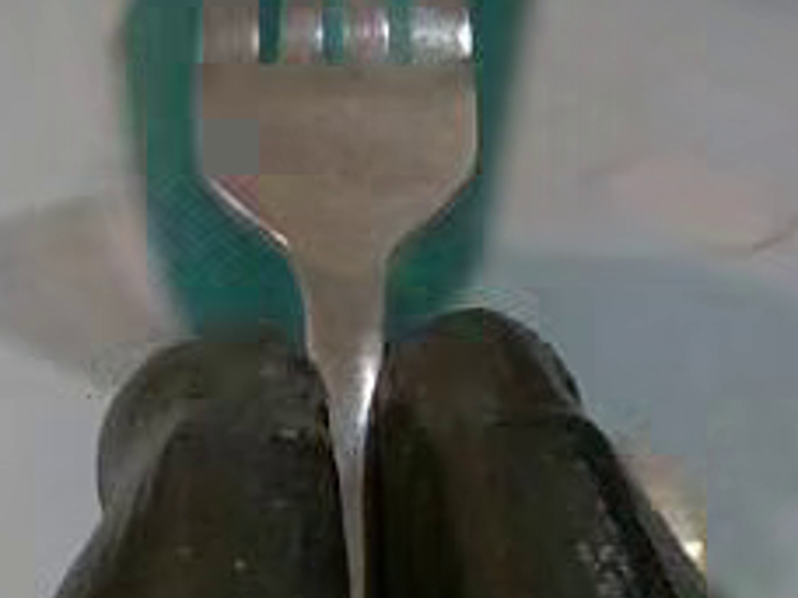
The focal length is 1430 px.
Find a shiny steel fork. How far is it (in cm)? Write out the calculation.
Location: (341, 148)
Edge pixels: (204, 162), (474, 162)
Size in the image = 474 - 204 = 270 px
True size ≈ 2.3 cm
Depth = focal length * true size / size in the image = 1430 * 2.3 / 270 = 12.2 cm
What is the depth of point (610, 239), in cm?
32.0
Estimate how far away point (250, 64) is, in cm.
13.0
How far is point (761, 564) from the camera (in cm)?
22.7
